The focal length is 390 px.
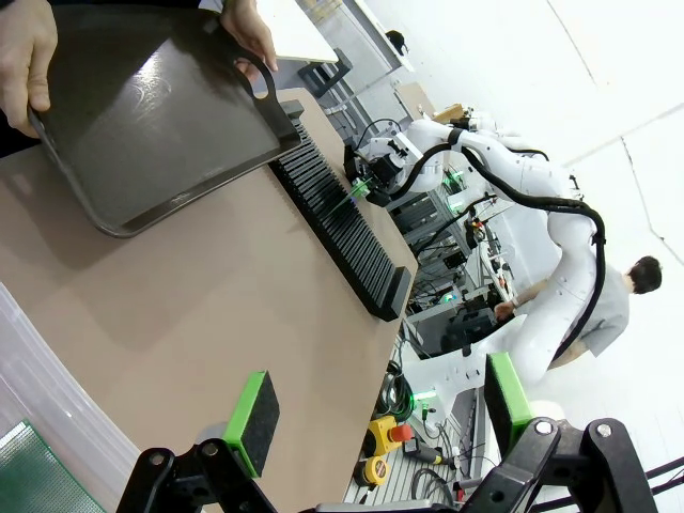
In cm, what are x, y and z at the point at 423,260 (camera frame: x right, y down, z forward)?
(59.5, -1.4, 278.4)

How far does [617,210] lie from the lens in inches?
140.11

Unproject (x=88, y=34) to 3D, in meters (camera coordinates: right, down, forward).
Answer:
(-0.305, -0.274, 0.336)

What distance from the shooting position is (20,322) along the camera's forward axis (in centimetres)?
18.5

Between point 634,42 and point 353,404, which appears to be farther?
point 634,42

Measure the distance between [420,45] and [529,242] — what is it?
7.716ft

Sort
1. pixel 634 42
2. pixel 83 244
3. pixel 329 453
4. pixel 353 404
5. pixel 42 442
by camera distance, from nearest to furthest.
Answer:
pixel 42 442 → pixel 83 244 → pixel 329 453 → pixel 353 404 → pixel 634 42

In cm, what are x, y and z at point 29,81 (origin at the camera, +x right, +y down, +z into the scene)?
(-27.5, -15.8, 23.2)

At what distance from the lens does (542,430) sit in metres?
0.085

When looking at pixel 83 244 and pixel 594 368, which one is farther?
pixel 594 368

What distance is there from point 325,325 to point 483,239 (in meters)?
2.245

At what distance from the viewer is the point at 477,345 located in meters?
0.944

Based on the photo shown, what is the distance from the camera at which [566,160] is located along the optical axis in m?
3.546

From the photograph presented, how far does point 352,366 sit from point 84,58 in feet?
1.985

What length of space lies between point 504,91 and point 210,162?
384.4 centimetres

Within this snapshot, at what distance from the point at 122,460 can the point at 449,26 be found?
4.137m

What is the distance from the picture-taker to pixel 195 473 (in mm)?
89

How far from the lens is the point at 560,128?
11.217ft

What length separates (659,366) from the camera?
2437 millimetres

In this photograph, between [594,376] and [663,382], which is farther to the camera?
[594,376]

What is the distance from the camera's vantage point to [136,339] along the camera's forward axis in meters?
0.353

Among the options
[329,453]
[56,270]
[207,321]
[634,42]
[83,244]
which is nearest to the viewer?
[56,270]
